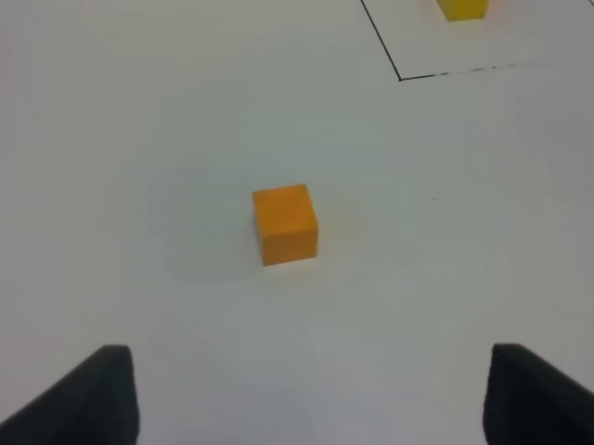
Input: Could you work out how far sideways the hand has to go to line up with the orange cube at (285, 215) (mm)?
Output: left: 13mm
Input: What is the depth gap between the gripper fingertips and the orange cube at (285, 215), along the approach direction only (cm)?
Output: 25.7cm
